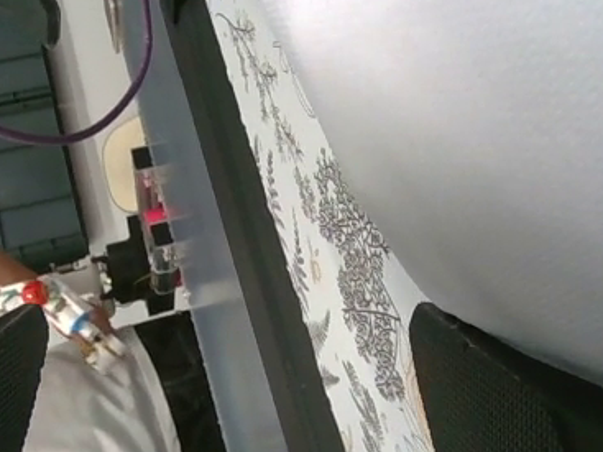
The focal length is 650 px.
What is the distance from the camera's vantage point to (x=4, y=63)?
2285 millimetres

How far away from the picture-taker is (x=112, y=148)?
2.290 m

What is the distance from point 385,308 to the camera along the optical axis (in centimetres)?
19.2

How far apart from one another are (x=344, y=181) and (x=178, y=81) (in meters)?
0.300

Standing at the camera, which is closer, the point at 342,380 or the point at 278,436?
the point at 342,380

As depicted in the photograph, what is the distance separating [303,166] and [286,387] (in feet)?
0.506

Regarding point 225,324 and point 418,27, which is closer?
point 418,27

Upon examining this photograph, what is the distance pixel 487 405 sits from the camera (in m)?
0.108

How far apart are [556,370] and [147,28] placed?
47.7 centimetres

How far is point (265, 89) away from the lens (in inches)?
10.12

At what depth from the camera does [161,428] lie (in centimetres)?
100.3

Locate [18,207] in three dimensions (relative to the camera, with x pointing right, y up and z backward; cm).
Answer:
(-101.0, 6.5, -221.3)

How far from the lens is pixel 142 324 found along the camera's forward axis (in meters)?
1.089

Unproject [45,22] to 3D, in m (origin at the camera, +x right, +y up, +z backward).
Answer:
(-0.061, 0.049, -0.149)

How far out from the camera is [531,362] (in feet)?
0.355

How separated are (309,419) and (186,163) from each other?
0.266 m

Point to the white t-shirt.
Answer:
[529, 46]

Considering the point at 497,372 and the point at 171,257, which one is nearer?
the point at 497,372
